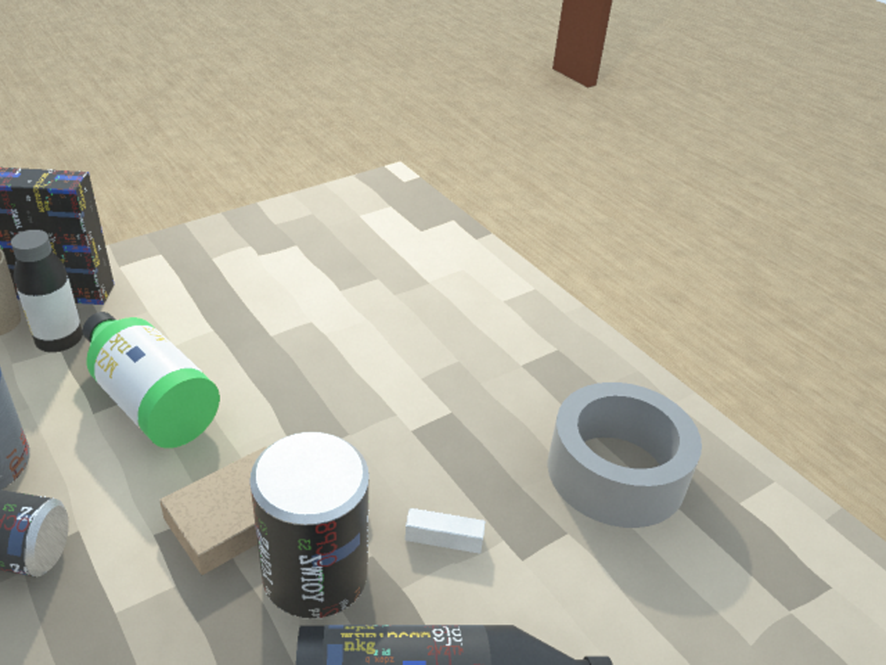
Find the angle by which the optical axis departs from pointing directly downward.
Roughly 50°.

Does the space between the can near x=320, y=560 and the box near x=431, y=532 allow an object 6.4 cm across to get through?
No.

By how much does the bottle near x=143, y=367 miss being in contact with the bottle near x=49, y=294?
Roughly 2.9 cm.

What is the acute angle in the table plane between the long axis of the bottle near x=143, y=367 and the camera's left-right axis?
Roughly 45°.

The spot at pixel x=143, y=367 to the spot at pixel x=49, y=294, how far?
Roughly 13.7 cm.

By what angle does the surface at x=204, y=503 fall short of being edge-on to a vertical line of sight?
Roughly 90°.

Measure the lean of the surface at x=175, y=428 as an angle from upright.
Roughly 0°.

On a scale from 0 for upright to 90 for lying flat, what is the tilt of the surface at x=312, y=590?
Roughly 0°.

